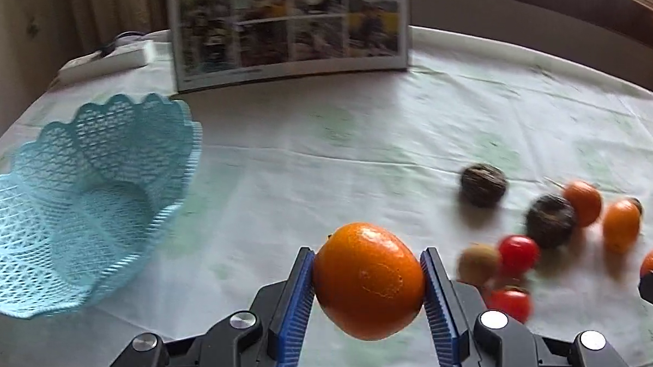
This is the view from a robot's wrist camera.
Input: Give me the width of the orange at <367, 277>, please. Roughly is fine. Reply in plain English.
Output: The true width of the orange at <367, 277> is 4 centimetres.
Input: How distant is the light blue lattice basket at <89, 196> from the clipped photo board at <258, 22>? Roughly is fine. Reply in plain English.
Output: The estimated distance from the light blue lattice basket at <89, 196> to the clipped photo board at <258, 22> is 26 centimetres.
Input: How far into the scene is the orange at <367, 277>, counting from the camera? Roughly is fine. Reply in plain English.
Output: The estimated depth of the orange at <367, 277> from the camera is 10 centimetres.
